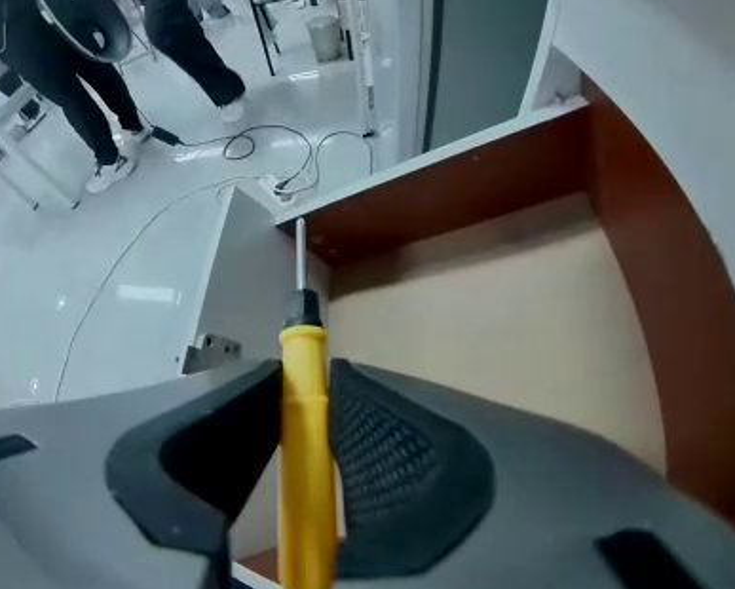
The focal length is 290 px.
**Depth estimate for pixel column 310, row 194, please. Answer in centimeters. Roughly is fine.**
Roughly 93 centimeters from the viewpoint.

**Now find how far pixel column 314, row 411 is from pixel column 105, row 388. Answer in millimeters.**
My estimate is 1071 millimeters.

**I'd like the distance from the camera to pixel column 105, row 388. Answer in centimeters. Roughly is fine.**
Somewhere near 72 centimeters.

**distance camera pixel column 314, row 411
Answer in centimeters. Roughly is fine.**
11 centimeters or so.

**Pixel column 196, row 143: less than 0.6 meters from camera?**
no

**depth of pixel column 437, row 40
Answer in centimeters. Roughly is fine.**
About 27 centimeters from the camera.

